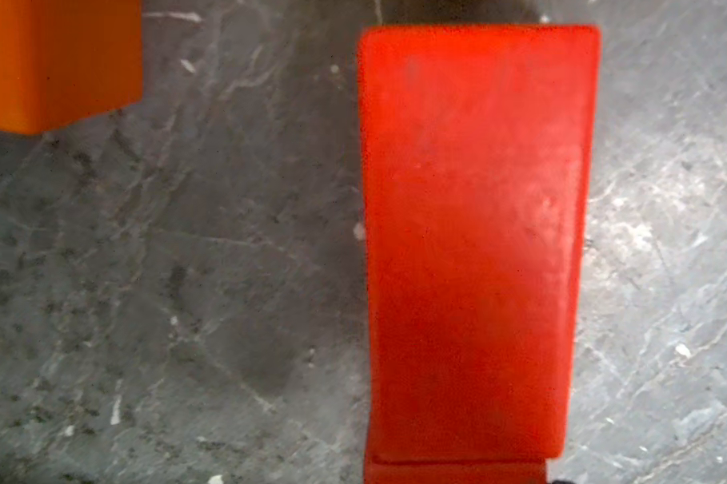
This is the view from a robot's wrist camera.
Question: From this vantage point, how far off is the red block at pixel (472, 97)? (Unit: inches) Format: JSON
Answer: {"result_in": 2.6}

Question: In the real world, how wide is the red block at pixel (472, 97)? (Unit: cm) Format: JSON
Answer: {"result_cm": 2.8}

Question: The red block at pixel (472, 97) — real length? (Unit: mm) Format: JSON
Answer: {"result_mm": 58}

